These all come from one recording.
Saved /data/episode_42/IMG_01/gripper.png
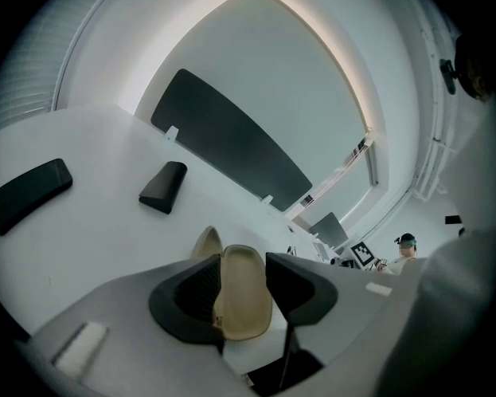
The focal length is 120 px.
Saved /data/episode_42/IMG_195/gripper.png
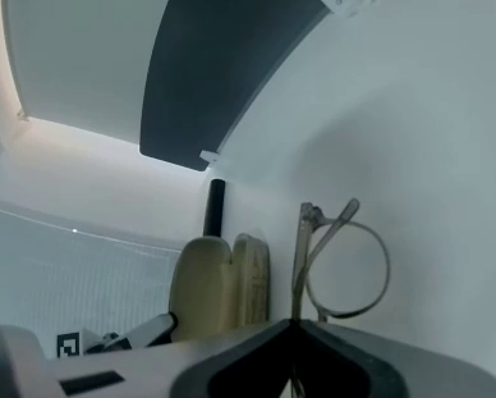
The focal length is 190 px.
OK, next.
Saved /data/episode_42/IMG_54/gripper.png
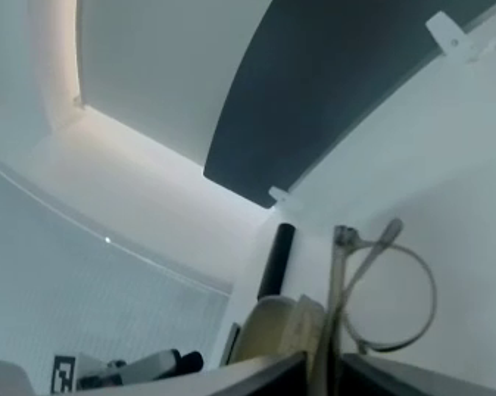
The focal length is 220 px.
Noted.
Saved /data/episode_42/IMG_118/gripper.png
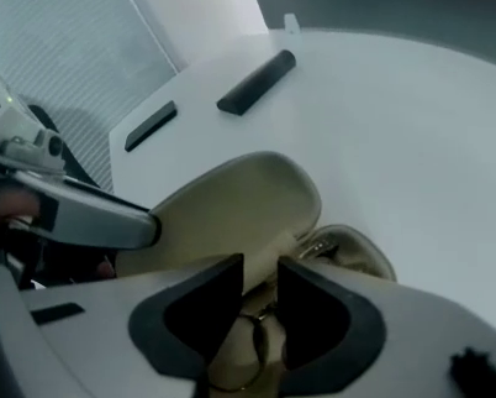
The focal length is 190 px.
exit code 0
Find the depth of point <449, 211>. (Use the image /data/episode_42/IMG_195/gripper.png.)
6.9 centimeters

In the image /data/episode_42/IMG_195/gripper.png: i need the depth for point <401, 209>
9.7 centimeters

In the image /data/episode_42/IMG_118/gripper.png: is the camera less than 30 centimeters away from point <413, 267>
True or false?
true

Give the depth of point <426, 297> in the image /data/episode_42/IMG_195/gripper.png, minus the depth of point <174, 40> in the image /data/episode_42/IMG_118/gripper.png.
-43.6 centimeters

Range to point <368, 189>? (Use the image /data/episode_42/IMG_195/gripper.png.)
12.4 centimeters

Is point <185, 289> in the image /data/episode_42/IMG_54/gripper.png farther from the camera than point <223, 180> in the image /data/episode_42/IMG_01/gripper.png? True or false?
true

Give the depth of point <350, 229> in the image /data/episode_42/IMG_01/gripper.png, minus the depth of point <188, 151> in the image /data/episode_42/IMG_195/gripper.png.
58.2 centimeters

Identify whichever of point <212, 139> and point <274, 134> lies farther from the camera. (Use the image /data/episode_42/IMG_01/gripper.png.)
point <274, 134>

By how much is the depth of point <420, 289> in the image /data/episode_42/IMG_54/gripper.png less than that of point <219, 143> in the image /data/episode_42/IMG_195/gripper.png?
49.1 centimeters

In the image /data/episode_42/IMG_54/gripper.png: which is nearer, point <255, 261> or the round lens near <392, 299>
the round lens near <392, 299>

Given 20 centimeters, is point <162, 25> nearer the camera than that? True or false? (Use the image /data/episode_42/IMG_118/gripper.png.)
false

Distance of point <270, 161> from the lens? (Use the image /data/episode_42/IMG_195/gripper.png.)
28.5 centimeters

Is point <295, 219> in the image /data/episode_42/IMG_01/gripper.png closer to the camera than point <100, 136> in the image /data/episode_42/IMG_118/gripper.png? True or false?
false

